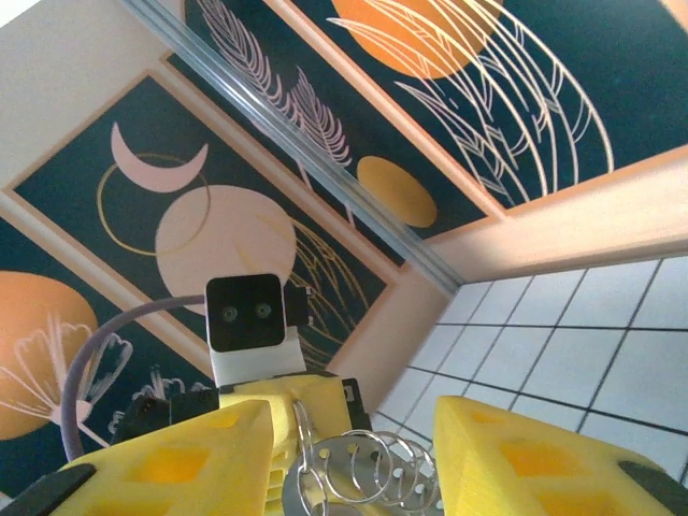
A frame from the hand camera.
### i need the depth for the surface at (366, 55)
About 0.557 meters.

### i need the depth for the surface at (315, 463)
About 0.152 meters.

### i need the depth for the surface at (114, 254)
About 0.729 meters.

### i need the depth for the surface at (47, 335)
About 0.683 meters.

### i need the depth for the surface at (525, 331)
About 0.586 meters.

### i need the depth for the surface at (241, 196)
About 0.808 meters.

